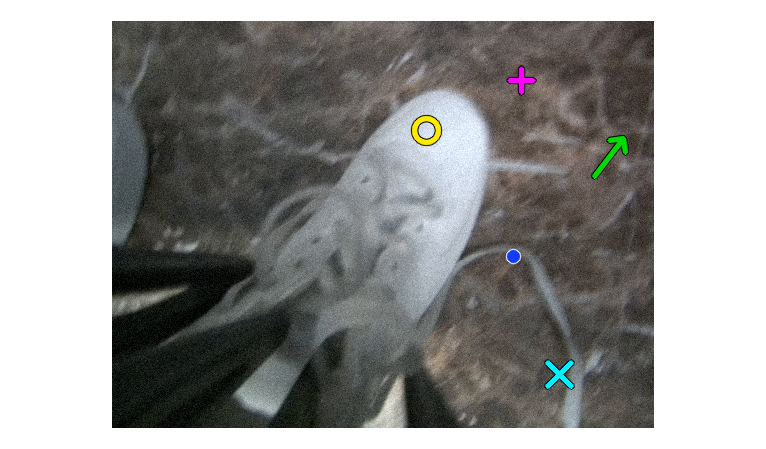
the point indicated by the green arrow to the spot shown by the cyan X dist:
19.0 centimetres.
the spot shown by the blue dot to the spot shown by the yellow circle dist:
11.6 centimetres.
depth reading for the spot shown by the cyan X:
18.2 centimetres.
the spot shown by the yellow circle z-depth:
16.5 centimetres.
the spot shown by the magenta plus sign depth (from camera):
21.7 centimetres.
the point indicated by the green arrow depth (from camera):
21.6 centimetres.
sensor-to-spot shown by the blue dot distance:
19.3 centimetres.
